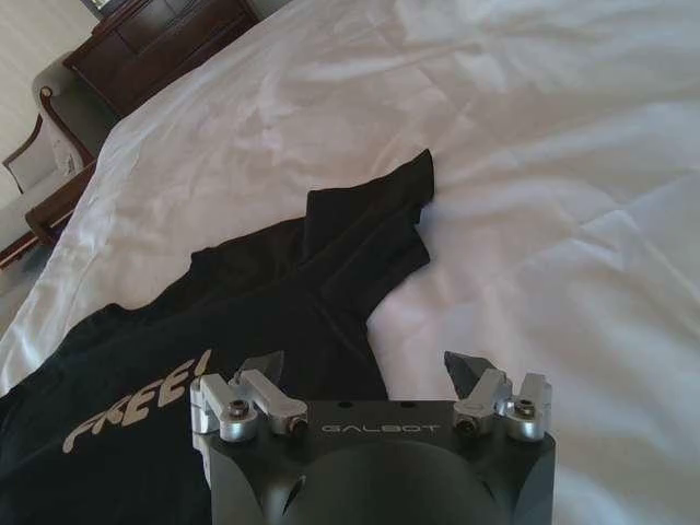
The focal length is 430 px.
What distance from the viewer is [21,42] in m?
2.970

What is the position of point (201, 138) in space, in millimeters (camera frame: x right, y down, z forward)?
(-304, -273, 908)

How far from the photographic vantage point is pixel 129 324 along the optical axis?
559 mm

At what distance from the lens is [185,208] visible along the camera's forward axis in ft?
2.353

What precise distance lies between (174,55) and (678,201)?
3.121 meters

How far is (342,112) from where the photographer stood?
63.6 cm

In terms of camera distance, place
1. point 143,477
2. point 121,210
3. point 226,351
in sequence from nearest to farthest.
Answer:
point 143,477 → point 226,351 → point 121,210

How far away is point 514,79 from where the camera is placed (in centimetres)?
45.8

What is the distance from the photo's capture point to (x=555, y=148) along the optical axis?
34.5cm

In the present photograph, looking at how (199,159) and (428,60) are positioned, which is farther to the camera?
(199,159)

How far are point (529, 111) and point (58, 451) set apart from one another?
23.11 inches

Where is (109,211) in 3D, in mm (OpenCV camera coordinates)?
(-512, -120, 929)

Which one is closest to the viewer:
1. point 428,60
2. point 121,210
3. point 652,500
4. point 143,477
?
point 652,500

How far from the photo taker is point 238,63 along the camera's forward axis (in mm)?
1140

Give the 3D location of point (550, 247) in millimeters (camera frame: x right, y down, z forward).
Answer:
(144, -13, 298)

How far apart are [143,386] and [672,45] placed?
0.585 metres

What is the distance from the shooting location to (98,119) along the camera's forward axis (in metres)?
3.026

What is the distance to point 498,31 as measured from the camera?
521 millimetres

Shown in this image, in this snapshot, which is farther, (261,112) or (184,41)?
(184,41)

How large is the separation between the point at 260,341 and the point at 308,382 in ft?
0.283

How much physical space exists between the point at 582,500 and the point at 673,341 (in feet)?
0.318

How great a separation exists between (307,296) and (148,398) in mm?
197

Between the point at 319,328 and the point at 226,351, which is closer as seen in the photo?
the point at 319,328
